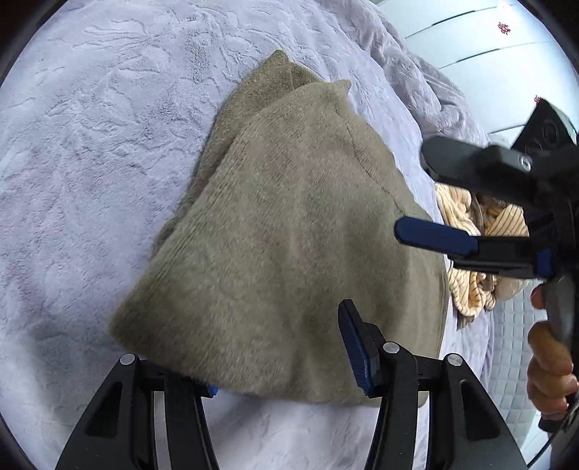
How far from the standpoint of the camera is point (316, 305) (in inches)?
5.42

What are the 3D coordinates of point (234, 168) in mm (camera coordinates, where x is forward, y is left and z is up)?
(104, 28, 39)

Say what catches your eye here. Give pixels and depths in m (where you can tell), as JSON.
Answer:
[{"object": "lavender bedspread", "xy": [90, 144]}, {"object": "striped cream garment", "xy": [467, 291], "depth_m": 0.454}, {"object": "taupe knit sweater", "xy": [300, 231], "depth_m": 0.133}]

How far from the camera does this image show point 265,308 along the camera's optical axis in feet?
0.37

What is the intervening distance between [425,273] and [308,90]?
10.02 inches

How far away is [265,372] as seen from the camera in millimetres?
104

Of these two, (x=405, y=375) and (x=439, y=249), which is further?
(x=439, y=249)

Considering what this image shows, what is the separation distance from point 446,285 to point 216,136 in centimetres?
39.5

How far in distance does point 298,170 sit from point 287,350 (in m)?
0.11

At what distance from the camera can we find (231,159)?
10.3cm

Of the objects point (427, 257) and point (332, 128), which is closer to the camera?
point (332, 128)

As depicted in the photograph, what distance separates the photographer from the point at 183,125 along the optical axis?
10.4 centimetres

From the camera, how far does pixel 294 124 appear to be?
0.440ft

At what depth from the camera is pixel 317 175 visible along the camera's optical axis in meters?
0.15

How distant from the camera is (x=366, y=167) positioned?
7.45 inches

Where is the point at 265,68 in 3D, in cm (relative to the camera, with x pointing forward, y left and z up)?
(13.3, 2.0, 13.9)

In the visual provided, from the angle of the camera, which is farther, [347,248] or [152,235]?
[347,248]

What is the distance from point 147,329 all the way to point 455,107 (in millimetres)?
795
